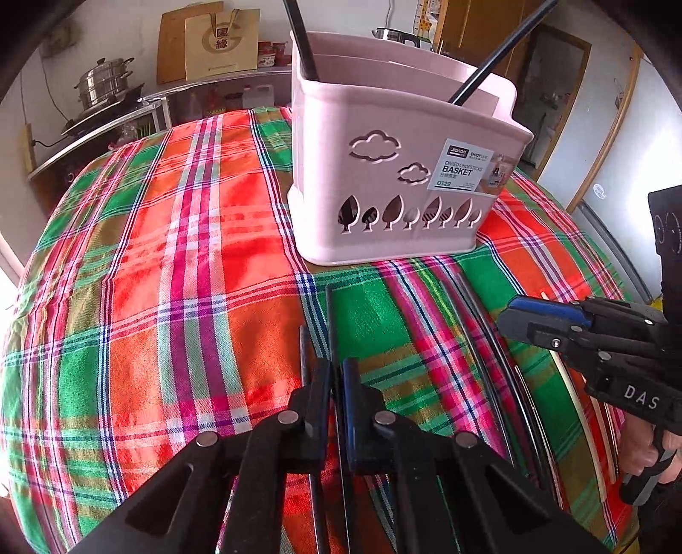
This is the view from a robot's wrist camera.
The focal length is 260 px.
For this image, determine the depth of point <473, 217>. Measured from the camera, point <473, 217> is 168 mm away.
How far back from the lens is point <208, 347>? The depth of point <208, 347> is 123 mm.
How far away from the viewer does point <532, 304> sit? In this image, the depth of point <532, 304> is roughly 124 mm.
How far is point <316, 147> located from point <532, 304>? Point <316, 147> and point <532, 304> sit about 147 mm from each other.
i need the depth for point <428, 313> The camera is separated from point <428, 313> by 153 mm.
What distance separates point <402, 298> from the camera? The estimated depth of point <402, 298> from the camera is 156 mm.
